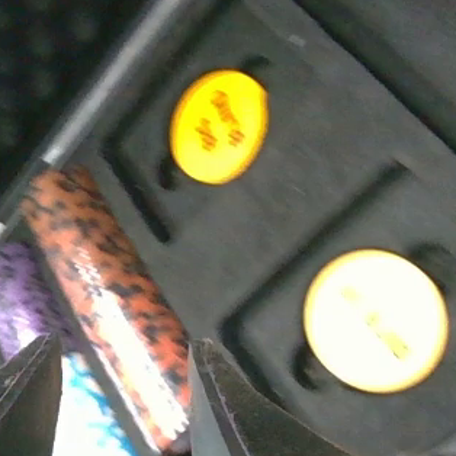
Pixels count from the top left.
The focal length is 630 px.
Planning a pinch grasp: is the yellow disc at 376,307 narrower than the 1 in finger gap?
No.

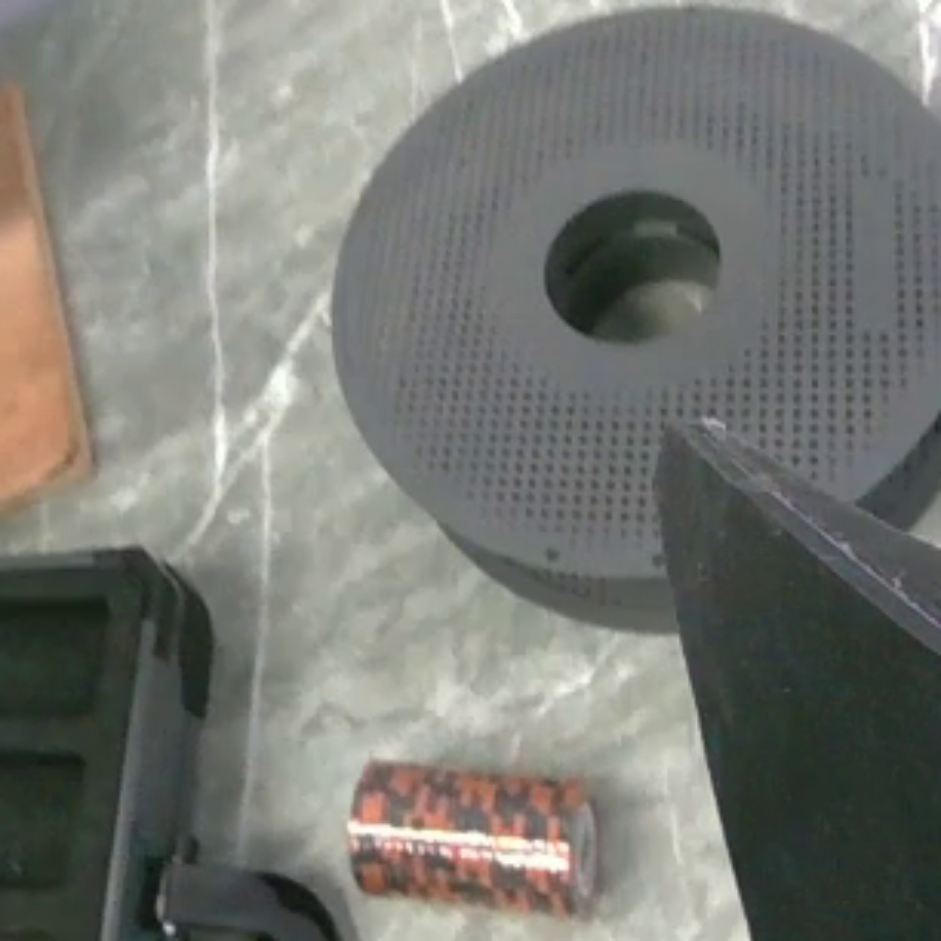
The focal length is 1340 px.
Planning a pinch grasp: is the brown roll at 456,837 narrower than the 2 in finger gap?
Yes.

